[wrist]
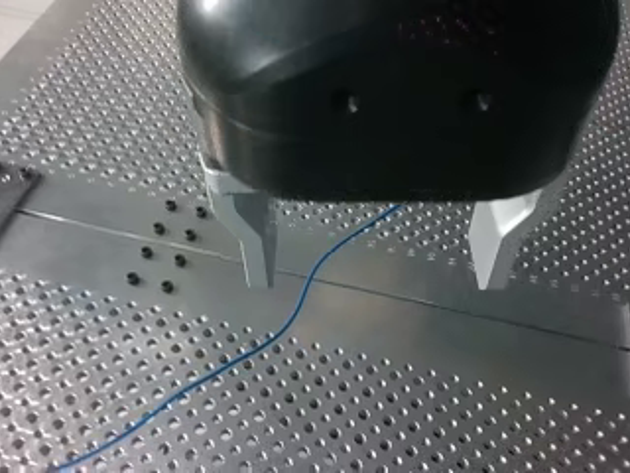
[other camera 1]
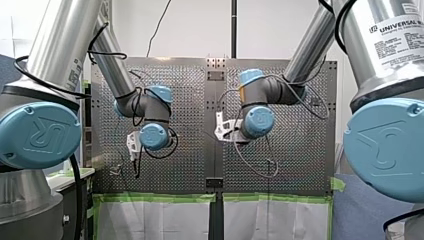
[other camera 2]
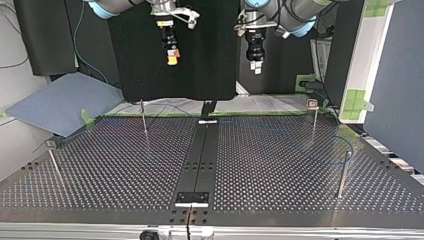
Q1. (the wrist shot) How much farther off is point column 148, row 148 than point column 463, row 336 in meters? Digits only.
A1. 0.106

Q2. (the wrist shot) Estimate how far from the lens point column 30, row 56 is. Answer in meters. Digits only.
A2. 0.701

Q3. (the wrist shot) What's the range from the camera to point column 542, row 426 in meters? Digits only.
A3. 0.474

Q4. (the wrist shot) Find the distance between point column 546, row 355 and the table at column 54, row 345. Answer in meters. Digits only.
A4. 0.411

